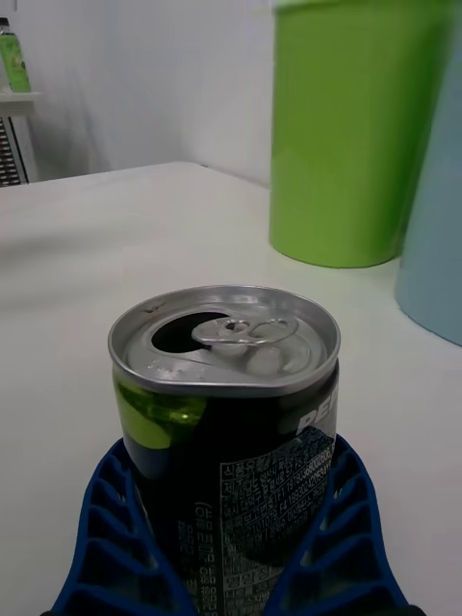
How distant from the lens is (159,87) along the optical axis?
844 millimetres

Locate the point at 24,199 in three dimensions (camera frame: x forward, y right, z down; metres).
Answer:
(0.609, -0.328, -0.181)

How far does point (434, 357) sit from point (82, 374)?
247 millimetres

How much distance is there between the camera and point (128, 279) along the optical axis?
371 millimetres

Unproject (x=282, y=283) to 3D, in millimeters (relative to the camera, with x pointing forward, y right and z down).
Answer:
(363, 53, -26)

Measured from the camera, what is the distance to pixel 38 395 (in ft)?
0.789

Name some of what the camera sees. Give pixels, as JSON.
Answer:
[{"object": "can", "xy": [225, 386]}]

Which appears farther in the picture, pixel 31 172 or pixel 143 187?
pixel 31 172

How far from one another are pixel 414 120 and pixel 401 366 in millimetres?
212

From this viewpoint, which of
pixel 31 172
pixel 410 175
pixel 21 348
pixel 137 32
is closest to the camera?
pixel 21 348

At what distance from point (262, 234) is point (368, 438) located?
0.309 m

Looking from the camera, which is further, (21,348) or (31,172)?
(31,172)

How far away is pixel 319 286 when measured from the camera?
35.6 cm

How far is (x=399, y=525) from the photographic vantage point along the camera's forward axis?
170 millimetres

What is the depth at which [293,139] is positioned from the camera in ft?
1.144

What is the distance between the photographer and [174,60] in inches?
30.11

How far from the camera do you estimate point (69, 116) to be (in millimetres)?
1452

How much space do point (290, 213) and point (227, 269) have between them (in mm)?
86
